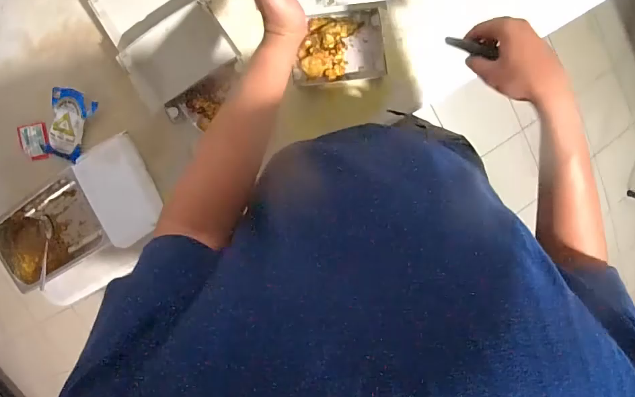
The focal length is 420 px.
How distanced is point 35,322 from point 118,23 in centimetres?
163.6

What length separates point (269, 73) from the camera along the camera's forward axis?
0.434 meters

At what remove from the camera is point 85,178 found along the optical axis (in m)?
0.642

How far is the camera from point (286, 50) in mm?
446

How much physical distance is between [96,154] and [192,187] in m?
0.336

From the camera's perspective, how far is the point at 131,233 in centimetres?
67.0

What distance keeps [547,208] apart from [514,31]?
0.623 ft

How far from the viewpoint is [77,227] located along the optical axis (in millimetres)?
759

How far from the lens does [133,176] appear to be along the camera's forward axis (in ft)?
2.144

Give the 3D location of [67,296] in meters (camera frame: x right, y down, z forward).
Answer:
(-0.548, 0.232, 0.781)

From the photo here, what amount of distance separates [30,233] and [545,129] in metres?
0.945

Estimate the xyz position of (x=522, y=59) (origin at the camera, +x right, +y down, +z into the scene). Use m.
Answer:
(0.210, -0.135, 0.365)

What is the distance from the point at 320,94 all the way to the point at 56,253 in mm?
655

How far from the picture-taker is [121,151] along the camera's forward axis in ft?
2.125

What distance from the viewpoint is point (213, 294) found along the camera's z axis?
314 mm

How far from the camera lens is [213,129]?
1.417 ft

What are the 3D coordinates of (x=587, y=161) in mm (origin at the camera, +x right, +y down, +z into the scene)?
(291, -32, 374)
